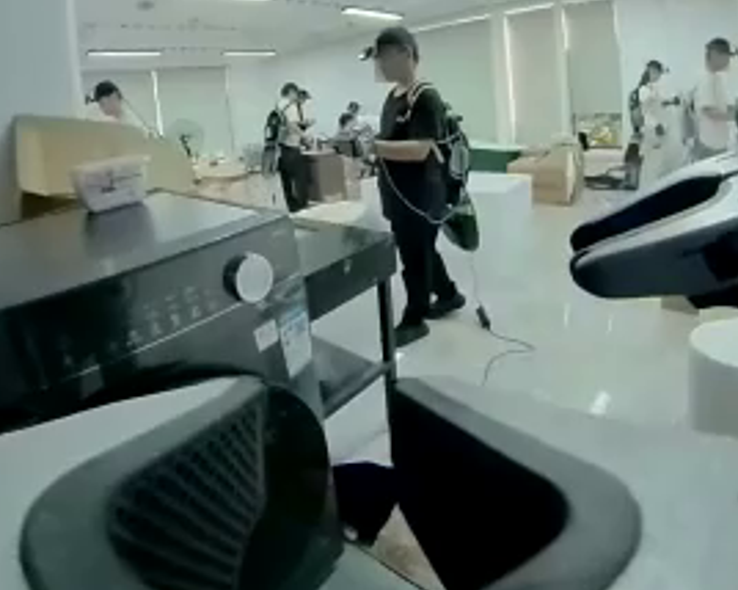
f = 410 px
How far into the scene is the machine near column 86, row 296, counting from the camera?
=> 400 millimetres
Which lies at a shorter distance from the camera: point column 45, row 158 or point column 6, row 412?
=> Point column 6, row 412
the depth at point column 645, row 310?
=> 2392 millimetres
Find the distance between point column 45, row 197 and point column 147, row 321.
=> 763 millimetres
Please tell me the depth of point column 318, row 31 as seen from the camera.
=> 4318 millimetres
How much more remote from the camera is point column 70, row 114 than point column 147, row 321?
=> 926 millimetres
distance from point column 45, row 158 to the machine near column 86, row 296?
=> 887 millimetres
